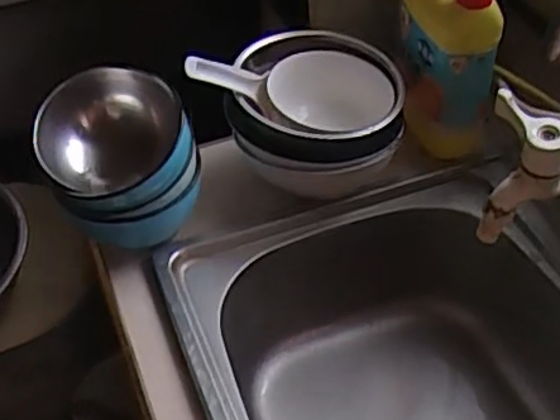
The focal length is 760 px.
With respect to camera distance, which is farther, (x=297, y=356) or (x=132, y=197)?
(x=297, y=356)

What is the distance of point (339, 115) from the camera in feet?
2.738

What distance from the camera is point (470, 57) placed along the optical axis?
77.4 centimetres

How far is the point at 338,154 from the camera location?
0.740m

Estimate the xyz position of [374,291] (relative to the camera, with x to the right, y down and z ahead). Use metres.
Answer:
(0.104, 0.089, 0.833)

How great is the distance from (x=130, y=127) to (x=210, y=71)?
9.3 cm

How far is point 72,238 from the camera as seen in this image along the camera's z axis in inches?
61.56

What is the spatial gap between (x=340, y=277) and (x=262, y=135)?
0.186m

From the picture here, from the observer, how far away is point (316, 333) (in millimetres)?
863

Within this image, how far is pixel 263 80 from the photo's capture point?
2.637 feet

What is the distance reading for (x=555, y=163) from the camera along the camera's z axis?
51.4 cm

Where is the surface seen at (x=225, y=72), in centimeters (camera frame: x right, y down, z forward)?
(-5.2, -13.3, 74.6)

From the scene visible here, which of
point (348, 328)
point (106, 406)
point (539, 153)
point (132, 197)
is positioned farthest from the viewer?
point (106, 406)

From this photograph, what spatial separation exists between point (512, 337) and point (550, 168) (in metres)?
0.336

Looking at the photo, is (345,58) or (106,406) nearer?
(345,58)

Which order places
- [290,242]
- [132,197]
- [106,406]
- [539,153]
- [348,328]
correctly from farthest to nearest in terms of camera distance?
[106,406] > [348,328] > [290,242] > [132,197] > [539,153]

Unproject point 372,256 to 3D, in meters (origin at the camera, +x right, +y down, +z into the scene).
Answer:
(0.098, 0.049, 0.806)

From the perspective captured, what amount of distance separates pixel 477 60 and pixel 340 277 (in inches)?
10.54

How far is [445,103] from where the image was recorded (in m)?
0.825

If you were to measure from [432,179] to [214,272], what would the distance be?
0.267 metres

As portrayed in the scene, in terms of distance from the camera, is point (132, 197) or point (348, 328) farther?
point (348, 328)

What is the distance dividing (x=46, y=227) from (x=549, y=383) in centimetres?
112.6

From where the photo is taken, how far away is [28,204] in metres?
1.621
